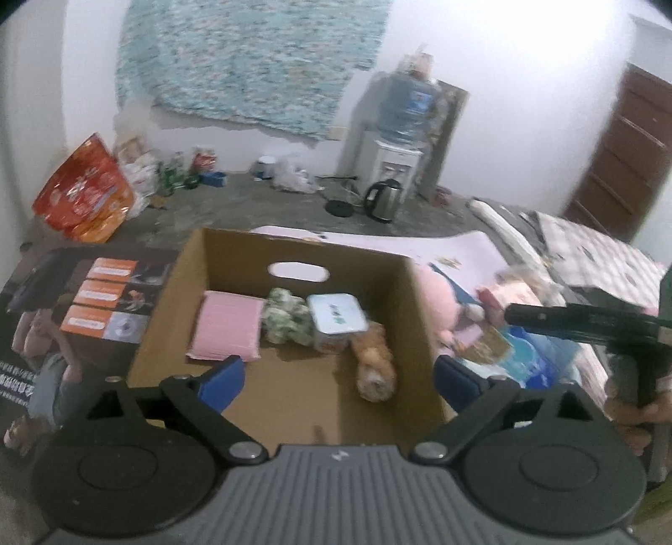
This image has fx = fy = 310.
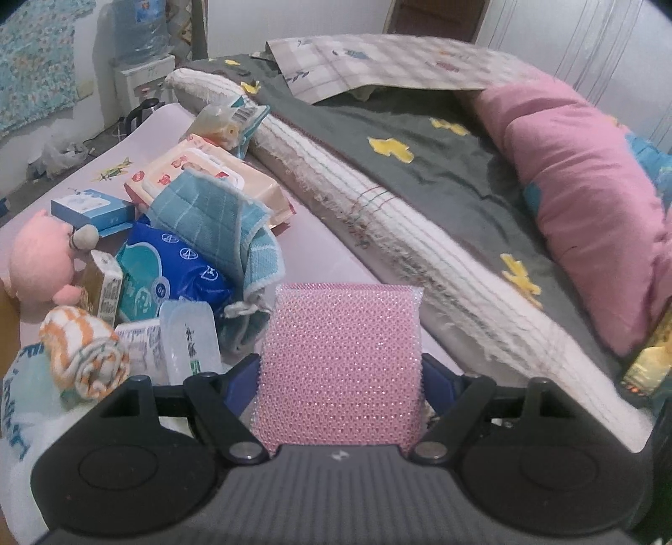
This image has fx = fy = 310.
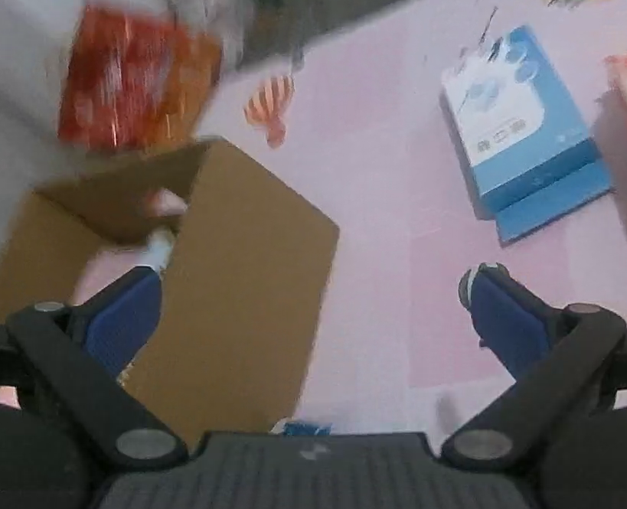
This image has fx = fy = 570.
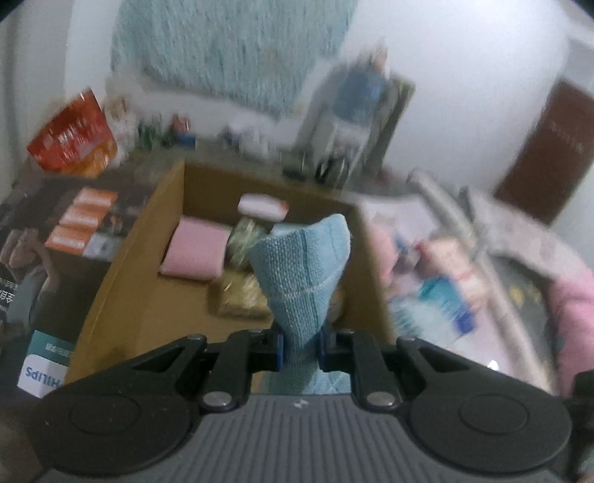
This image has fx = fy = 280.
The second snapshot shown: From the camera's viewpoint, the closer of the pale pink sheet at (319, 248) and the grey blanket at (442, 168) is the pale pink sheet.
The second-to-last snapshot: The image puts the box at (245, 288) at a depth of 36.2 cm.
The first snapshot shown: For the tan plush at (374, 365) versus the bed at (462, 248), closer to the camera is the tan plush.
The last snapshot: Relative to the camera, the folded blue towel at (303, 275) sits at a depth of 10.4 cm.
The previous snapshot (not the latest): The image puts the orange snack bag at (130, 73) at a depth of 147.0 cm.
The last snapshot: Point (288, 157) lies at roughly 179.0 cm from the camera.
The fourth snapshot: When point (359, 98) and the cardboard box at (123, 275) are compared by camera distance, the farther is point (359, 98).
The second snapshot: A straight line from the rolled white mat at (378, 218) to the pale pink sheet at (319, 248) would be 6.7 cm long.
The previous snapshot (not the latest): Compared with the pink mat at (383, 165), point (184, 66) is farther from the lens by 107.8 cm.
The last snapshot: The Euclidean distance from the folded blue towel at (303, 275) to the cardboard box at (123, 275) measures 21.4 cm.
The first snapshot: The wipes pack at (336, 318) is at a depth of 38.4 cm.
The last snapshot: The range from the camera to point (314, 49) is 136.8 cm.
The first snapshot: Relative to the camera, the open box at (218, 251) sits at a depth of 39.8 cm.
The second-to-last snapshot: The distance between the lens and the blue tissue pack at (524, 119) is 33.4 cm.
